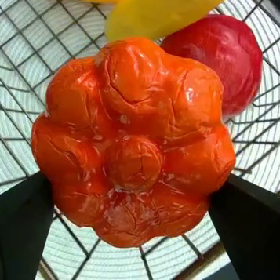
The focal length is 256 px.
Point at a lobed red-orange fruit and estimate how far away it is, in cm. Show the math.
Pixel: (132, 143)
Edge pixels: (46, 99), (220, 186)
Size in pixels = √((220 - 46)² + (186 - 99)²) = 195 px
Physical size ≈ 6.3 cm
Distance = focal length · physical size / size in pixels = 256 · 6.3 / 195 = 8.3 cm
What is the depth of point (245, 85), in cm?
16.6
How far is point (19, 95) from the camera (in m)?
0.247
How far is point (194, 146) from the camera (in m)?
0.079
